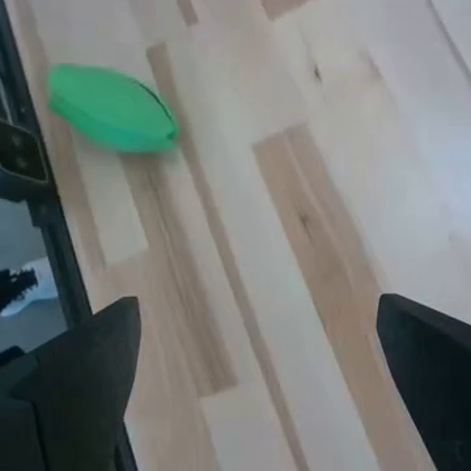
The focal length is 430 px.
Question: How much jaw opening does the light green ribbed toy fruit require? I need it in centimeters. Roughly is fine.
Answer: 5

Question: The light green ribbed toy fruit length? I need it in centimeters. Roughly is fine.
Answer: 9

